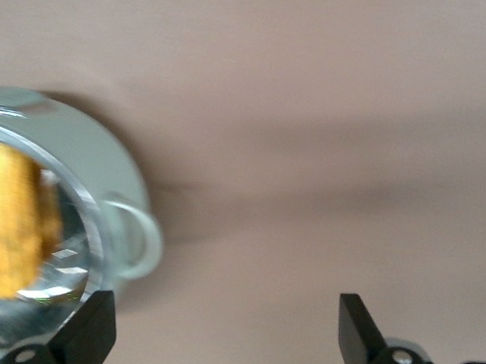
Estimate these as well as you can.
Tell me the horizontal and vertical moves to align the end effector with the pot at [86, 171]. Use cm.
left by 12.7; up by 3.6

Could you work out how far sideways the hand must move to line up with the corn at [5, 216]? Use cm.
left by 21.2

Along the gripper's forward direction, how far do the fingertips have left to the corn at [5, 216]? Use cm. Number only.
17.8

